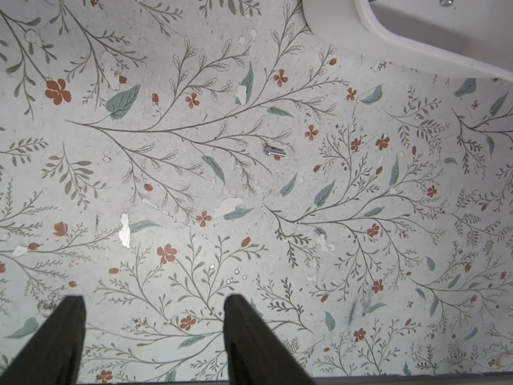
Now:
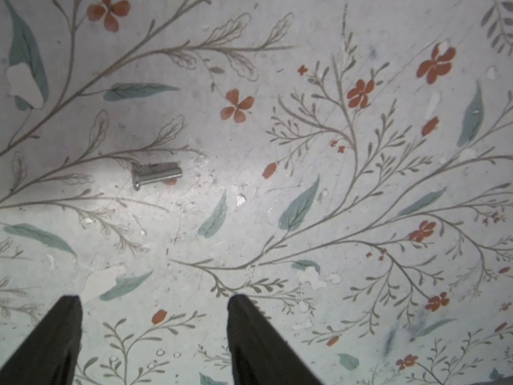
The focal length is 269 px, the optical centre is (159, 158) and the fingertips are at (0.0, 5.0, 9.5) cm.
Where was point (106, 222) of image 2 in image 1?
[245, 170]
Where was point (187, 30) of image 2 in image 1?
[302, 95]
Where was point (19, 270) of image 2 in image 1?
[196, 183]
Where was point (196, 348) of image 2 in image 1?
[255, 275]
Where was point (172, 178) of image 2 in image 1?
[279, 156]
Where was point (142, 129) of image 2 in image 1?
[275, 129]
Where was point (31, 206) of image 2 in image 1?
[218, 149]
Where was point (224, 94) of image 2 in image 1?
[308, 125]
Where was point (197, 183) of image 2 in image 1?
[287, 163]
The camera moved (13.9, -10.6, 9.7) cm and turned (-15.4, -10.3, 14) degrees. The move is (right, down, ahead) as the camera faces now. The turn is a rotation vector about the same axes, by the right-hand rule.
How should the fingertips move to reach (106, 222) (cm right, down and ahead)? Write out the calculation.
Match in image 1: (245, 170)
Lens distortion: small
Corrected for the turn = (245, 170) rotated by (15.4, 10.3, -14) degrees = (297, 65)
Shift in x = 297 - 106 = 191 px
Pixels from centre = 297 - 159 = 138 px
Depth = (focal length · move right - pixels from centre · move ahead) / shift = (269 · 13.9 - 138 · 9.7) / 191 = (3739.1 - 1338.6) / 191 = 2400.5 / 191 = 12.6 cm
Right of the camera ≈ -2.5 cm
Down from the camera ≈ 2.8 cm
Offset = (right, down, depth) - fingertips = (-2.5, 2.8, 12.6) - (0.0, 5.0, 9.5) = (-2.5, -2.2, 3.1) cm
Between the fingers? no
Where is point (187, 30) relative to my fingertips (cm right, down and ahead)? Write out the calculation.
Match in image 1: (302, 95)
Lens distortion: small
Corrected for the turn = (302, 95) rotated by (15.4, 10.3, -14) degrees = (361, -54)
Shift in x = 361 - 187 = 174 px
Pixels from centre = 361 - 159 = 202 px
Depth = (focal length · move right - pixels from centre · move ahead) / shift = (269 · 13.9 - 202 · 9.7) / 174 = (3739.1 - 1959.4) / 174 = 1779.7 / 174 = 10.2 cm
Right of the camera ≈ 1.1 cm
Down from the camera ≈ -4.5 cm
Offset = (right, down, depth) - fingertips = (1.1, -4.5, 10.2) - (0.0, 5.0, 9.5) = (1.1, -9.5, 0.7) cm
Between the fingers? no
